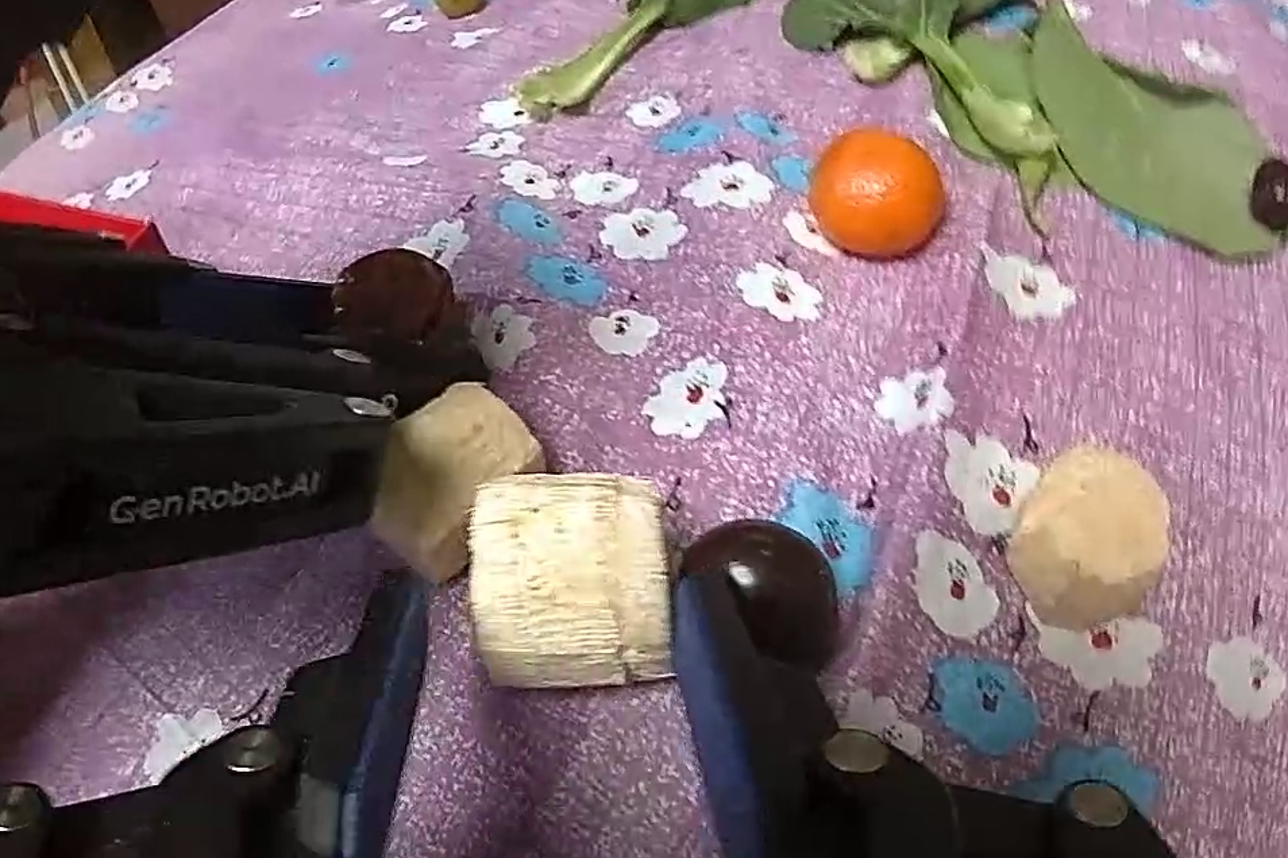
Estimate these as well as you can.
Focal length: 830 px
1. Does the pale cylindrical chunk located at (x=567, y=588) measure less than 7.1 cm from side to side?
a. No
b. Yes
b
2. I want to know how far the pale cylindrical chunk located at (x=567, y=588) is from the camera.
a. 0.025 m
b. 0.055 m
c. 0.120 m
c
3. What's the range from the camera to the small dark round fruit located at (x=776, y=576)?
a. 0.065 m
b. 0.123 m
b
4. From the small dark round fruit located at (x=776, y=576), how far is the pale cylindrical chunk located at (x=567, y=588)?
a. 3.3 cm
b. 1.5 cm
a
